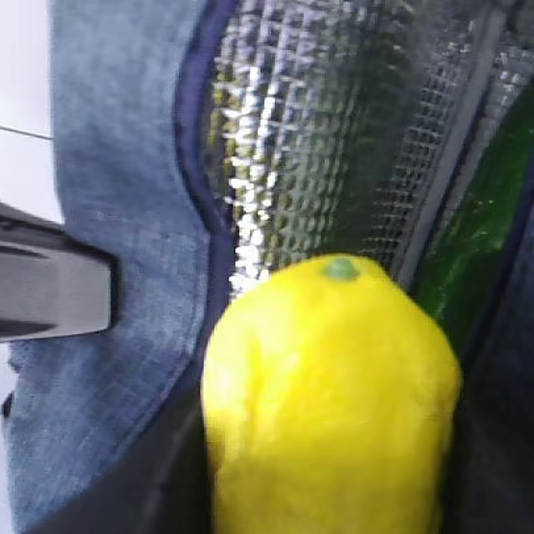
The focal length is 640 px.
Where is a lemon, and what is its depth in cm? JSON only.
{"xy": [333, 378], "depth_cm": 8.9}
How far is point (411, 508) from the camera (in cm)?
9.5
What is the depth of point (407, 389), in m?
0.093
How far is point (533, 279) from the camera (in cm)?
10.6
